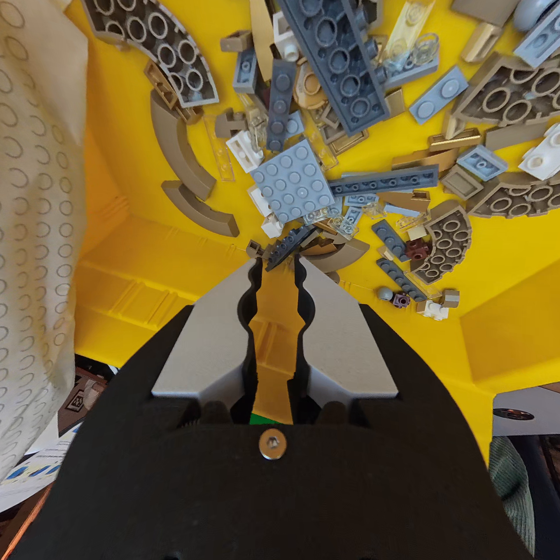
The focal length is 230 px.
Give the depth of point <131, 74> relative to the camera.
approx. 10.6 centimetres
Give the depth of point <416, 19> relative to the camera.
approx. 6.9 centimetres
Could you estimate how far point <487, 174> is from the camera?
approx. 9.6 centimetres
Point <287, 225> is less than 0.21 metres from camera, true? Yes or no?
yes
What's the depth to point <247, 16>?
approx. 8.2 centimetres
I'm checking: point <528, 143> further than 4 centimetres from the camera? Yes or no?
yes
